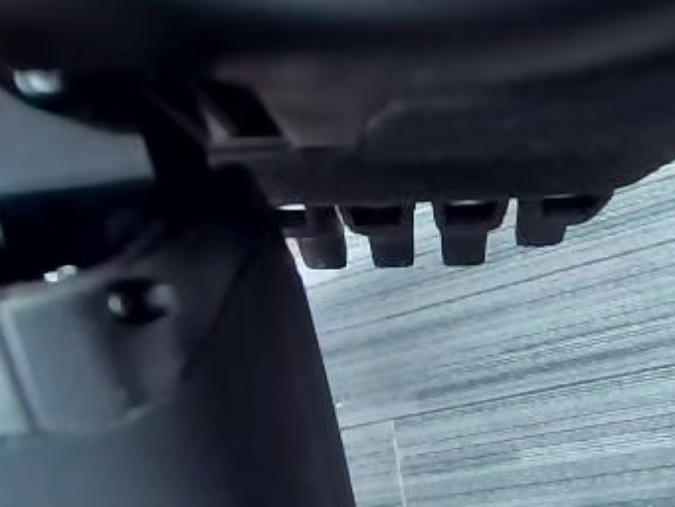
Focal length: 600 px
true distance pixel x=272, y=268 to pixel x=422, y=391:
59.9 cm
range delta pixel x=531, y=355 minus pixel x=559, y=8:
54.4 cm
pixel x=422, y=391 camera depth:
63.7 cm
extra camera distance pixel x=670, y=339 compared to pixel x=272, y=127:
46.8 cm
pixel x=272, y=268 vs pixel x=586, y=452 nearer:
Pixel x=272, y=268
pixel x=559, y=8 to pixel x=272, y=127 straight line:
2.8 cm
spatial distance pixel x=586, y=452 to pixel x=531, y=355:
11.0 cm
